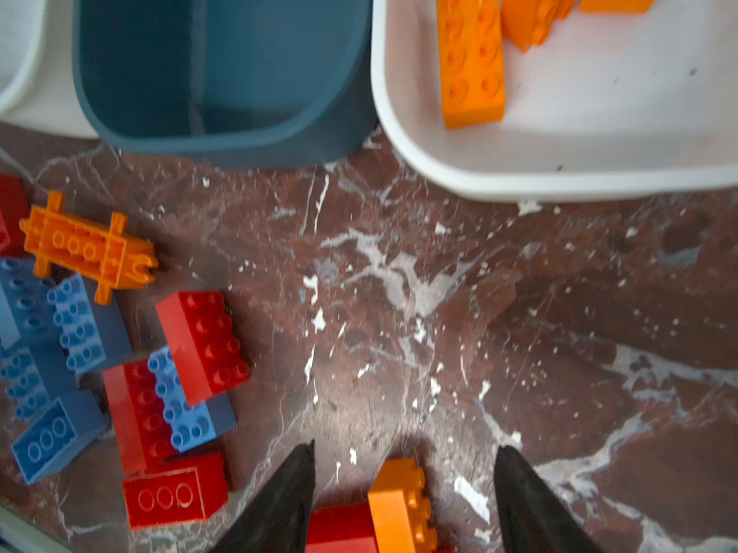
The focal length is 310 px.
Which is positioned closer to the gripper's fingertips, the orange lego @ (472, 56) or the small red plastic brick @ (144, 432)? orange lego
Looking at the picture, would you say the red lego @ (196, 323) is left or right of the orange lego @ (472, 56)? left
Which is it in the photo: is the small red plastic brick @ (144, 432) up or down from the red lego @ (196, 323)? down
